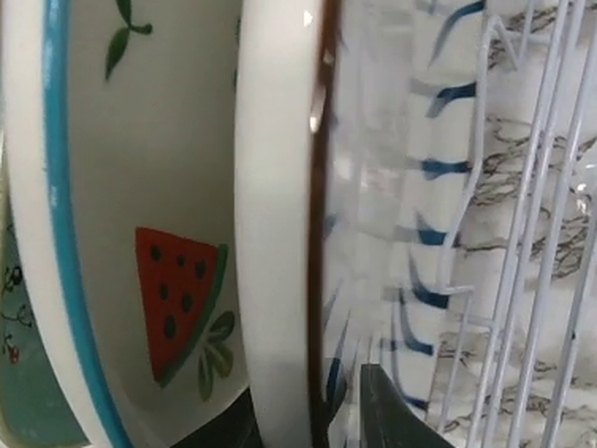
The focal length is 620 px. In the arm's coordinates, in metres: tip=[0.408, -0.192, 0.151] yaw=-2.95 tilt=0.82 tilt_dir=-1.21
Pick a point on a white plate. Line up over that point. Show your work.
White plate: pixel (121, 5)
Spot straight below the gripper: (391, 323)
Gap right in the picture ≈ -0.018 m
Gap up in the picture ≈ 0.067 m
Picture right, in the arm's axes = (cos(yaw), sin(yaw)) = (cos(-2.95), sin(-2.95)) = (-0.982, -0.190)
Picture up, in the arm's axes = (-sin(yaw), cos(yaw)) = (0.190, -0.982)
Move = gap right × picture right + gap up × picture up = -0.018 × (-0.982, -0.190) + 0.067 × (0.190, -0.982) = (0.030, -0.062) m
Goal = tip + move = (0.408, -0.192) + (0.030, -0.062) = (0.438, -0.254) m
Distance to move = √(0.030² + (-0.062)²) = 0.069 m
Lined up to begin with (within 0.02 m)? 0.069 ≥ 0.02, so no
